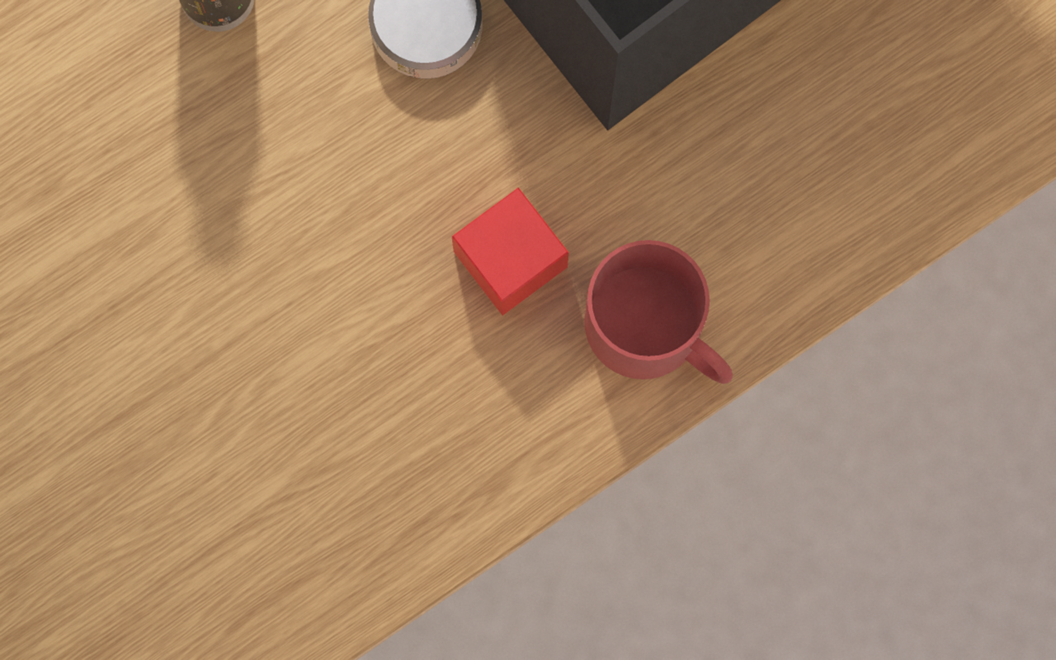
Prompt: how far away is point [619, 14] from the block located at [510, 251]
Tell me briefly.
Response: Close to 22 centimetres.

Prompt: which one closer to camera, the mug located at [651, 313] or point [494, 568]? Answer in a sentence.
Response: That would be the mug located at [651, 313].

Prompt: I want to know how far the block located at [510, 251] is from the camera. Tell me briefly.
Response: 193 centimetres.

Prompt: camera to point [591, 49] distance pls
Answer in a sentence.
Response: Its depth is about 186 centimetres.

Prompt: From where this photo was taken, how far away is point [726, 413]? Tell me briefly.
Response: 292 centimetres from the camera.

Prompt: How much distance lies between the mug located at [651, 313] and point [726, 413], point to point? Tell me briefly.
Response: Looks like 95 centimetres.

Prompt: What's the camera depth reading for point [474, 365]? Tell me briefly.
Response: Maybe 198 centimetres.

